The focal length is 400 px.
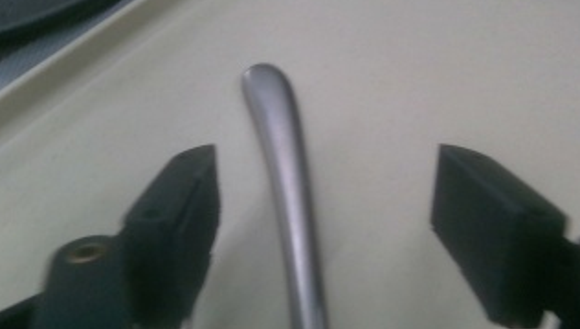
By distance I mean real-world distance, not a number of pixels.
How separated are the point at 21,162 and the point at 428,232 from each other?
14.4 cm

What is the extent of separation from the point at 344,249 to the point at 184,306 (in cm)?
7.9

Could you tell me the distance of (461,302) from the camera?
0.13m

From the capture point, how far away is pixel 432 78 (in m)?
0.17

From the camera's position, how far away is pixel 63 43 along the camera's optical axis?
0.523 feet

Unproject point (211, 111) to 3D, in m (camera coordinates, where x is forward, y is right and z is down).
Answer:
(0.152, -0.030, -0.020)

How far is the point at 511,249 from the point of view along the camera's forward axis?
0.231 feet

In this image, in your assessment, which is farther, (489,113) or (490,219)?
(489,113)

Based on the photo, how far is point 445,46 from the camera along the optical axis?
0.582ft

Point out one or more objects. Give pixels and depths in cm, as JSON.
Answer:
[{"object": "metal utensil handle", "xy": [290, 193], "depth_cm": 14.2}]

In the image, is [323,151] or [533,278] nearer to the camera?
[533,278]

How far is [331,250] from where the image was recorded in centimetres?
13.6

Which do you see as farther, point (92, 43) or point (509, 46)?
point (509, 46)

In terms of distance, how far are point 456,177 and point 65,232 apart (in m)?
0.12

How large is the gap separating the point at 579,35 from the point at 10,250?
0.25m

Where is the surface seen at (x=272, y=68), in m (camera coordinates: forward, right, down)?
(0.160, -0.007, -0.039)

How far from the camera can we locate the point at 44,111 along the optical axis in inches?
5.61

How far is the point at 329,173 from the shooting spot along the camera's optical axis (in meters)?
0.15
